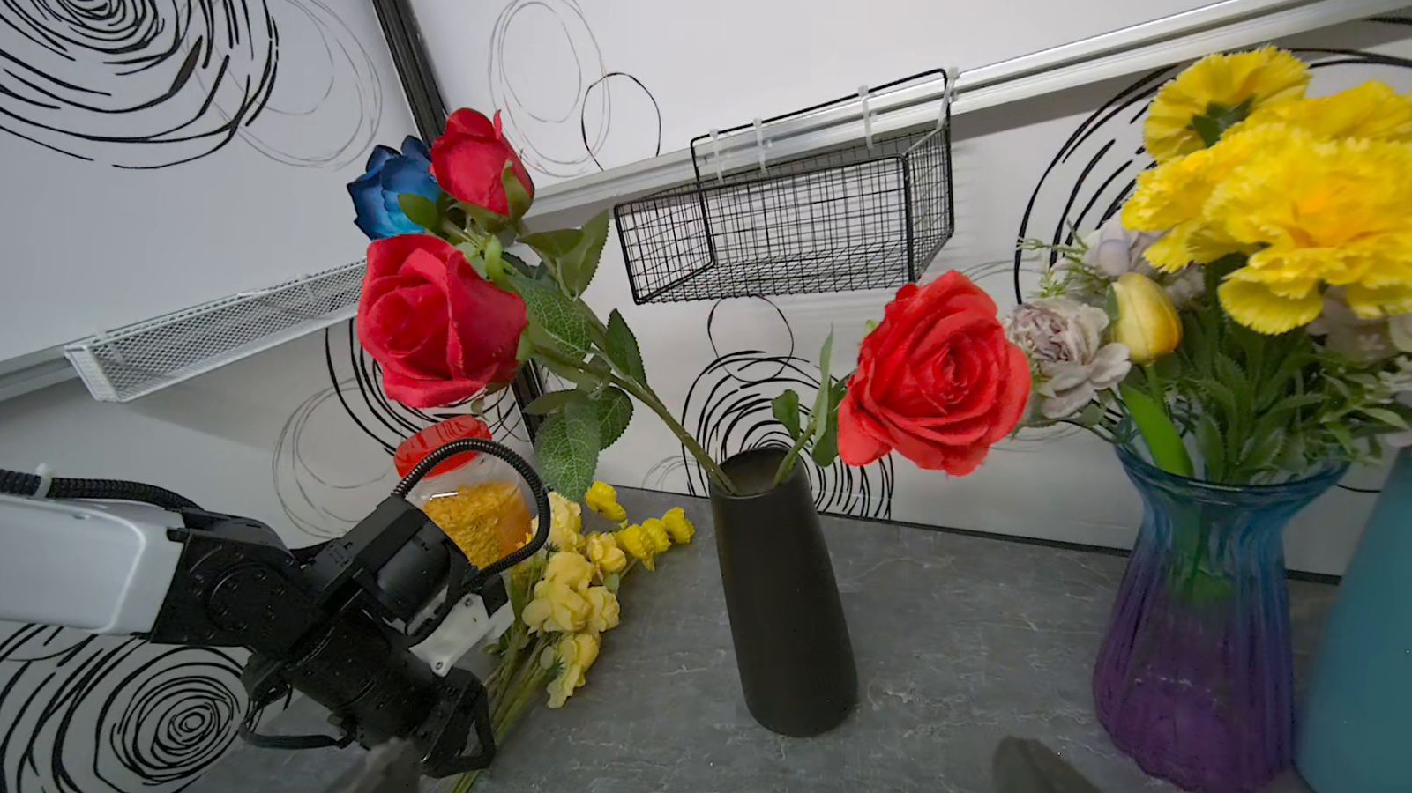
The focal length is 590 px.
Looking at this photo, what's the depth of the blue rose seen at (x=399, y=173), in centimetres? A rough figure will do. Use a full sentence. The distance between the lens and the blue rose seen at (x=399, y=173) is 34 centimetres.
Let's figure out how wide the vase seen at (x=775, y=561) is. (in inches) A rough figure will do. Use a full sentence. A gripper closing on the vase seen at (x=775, y=561) needs an opening of about 3 inches.
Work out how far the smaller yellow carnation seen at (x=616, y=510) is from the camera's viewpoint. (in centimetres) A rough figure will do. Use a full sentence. Relative to the camera, the smaller yellow carnation seen at (x=616, y=510) sits at a depth of 79 centimetres.
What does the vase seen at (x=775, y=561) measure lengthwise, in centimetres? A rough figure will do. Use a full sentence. In real life, the vase seen at (x=775, y=561) is about 22 centimetres long.
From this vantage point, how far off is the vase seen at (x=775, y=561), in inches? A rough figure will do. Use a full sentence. In this image, the depth of the vase seen at (x=775, y=561) is roughly 17 inches.
